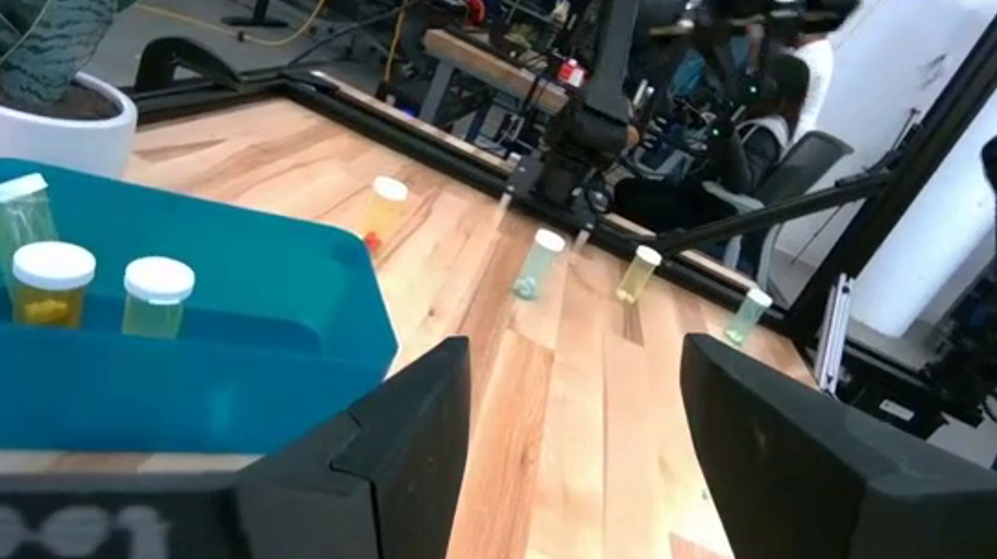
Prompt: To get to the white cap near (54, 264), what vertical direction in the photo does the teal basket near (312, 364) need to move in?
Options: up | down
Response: up

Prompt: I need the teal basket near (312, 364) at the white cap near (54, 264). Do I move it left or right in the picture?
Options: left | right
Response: left

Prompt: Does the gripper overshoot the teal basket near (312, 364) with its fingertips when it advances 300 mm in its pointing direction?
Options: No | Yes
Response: Yes

